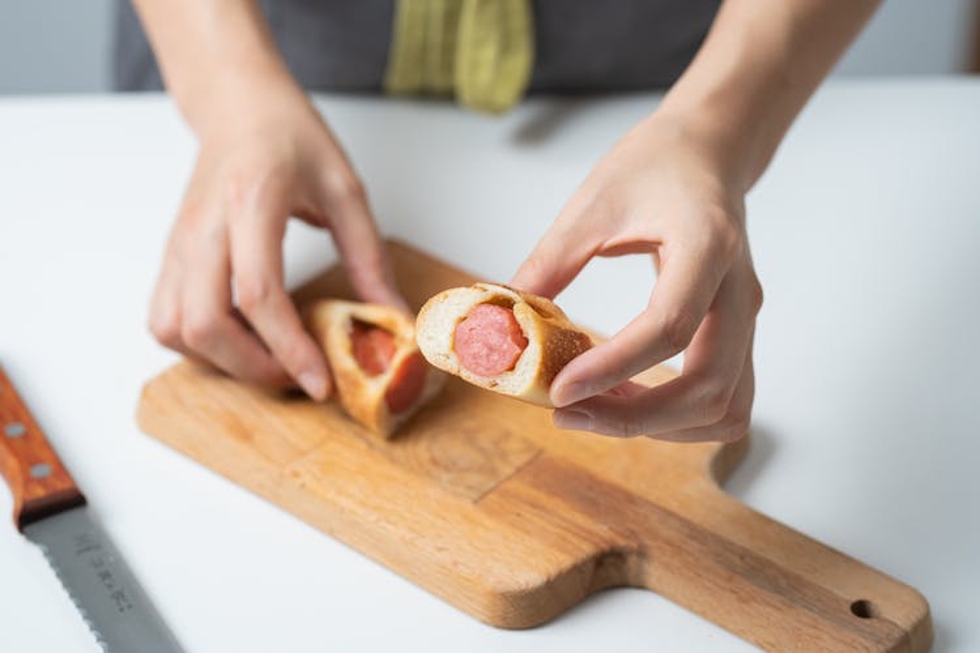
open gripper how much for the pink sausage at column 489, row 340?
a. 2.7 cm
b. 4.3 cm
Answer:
a
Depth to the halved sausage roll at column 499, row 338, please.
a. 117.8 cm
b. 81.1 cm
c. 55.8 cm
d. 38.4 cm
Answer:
b
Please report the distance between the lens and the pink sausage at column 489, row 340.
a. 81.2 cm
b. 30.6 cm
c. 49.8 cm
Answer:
a
